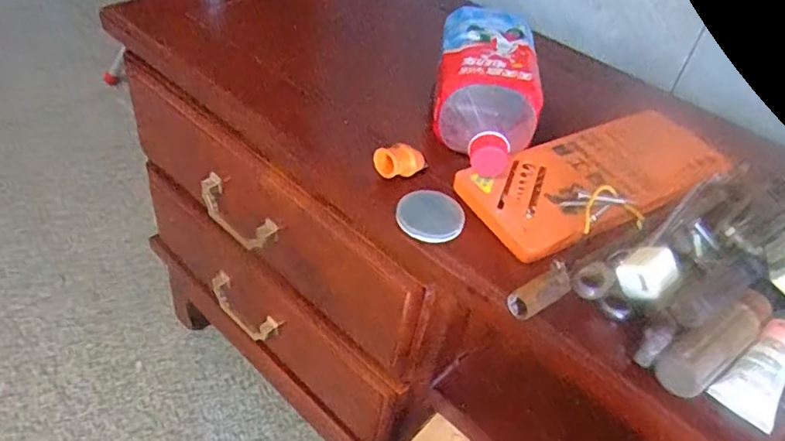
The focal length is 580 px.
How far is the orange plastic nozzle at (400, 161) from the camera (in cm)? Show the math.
Edges: (372, 162), (426, 162)
Physical span: about 4.5 cm
Span in the image = 426 - 372 = 54 px
Depth = focal length * physical span / span in the image = 580 * 4.5 / 54 = 48.3 cm
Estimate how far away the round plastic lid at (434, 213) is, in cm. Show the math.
Edges: (395, 217), (465, 217)
Physical span: about 5.6 cm
Span in the image = 465 - 395 = 70 px
Depth = focal length * physical span / span in the image = 580 * 5.6 / 70 = 46.4 cm
